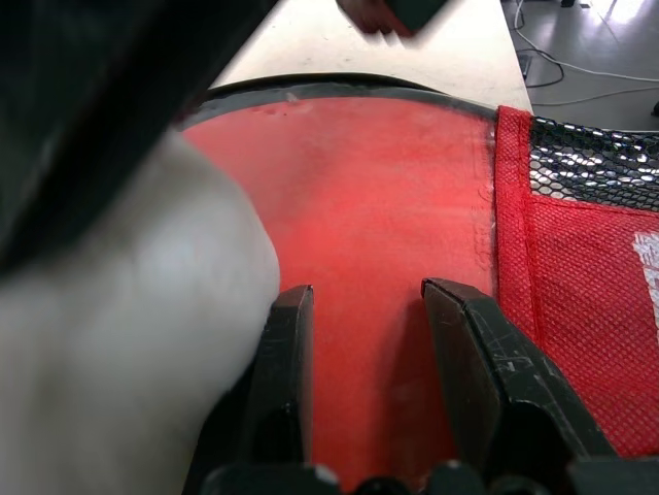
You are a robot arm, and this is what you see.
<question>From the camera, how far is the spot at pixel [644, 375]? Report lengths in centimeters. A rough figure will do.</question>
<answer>9 centimeters</answer>
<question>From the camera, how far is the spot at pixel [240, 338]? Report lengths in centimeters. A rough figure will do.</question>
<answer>7 centimeters</answer>
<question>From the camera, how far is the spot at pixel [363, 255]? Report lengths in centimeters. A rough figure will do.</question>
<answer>13 centimeters</answer>
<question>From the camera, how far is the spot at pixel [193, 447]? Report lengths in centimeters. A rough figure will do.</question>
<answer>6 centimeters</answer>
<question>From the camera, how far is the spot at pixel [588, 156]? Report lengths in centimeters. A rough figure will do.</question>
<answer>14 centimeters</answer>
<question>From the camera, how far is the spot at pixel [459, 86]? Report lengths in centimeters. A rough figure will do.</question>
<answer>18 centimeters</answer>
